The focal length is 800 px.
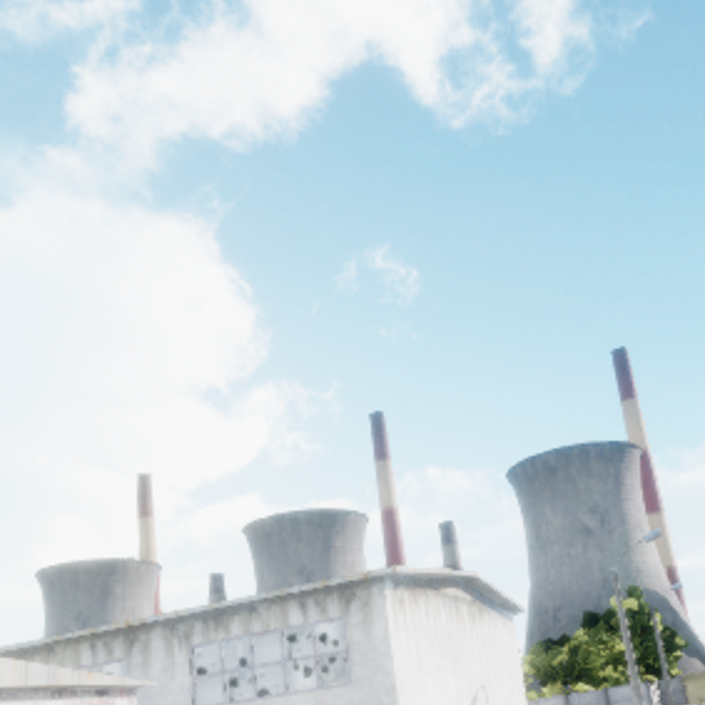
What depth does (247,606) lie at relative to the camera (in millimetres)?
24927

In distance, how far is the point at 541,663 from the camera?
176 ft

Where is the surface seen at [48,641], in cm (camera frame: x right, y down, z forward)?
(-1027, 1005, 2721)

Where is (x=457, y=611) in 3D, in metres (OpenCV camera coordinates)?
(4.02, 10.03, 28.99)

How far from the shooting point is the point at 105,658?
2647 centimetres

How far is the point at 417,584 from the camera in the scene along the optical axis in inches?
1019

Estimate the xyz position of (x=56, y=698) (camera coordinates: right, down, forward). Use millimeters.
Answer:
(-4786, 5701, 12763)

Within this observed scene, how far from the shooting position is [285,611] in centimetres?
2432

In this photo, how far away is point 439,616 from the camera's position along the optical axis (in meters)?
27.0

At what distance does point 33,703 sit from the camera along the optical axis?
1235 cm

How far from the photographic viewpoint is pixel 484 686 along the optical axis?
2955cm

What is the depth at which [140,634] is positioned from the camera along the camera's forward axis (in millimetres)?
26248
